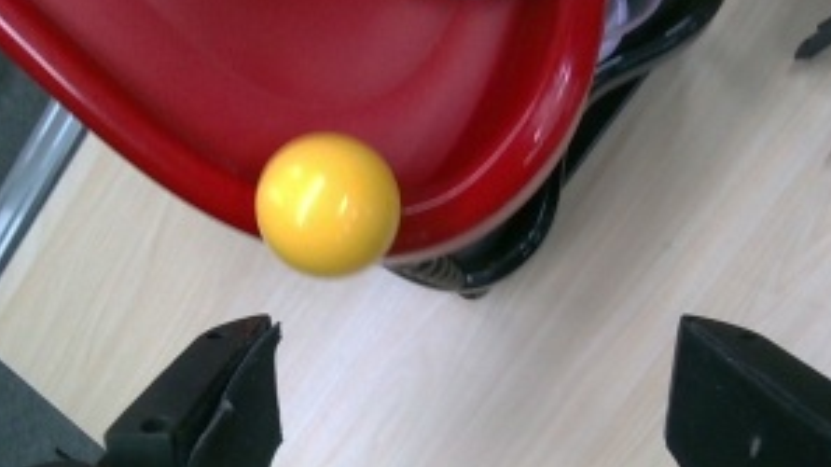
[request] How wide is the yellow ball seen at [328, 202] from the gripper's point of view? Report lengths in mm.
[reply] 31
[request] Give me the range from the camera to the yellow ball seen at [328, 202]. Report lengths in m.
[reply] 0.124
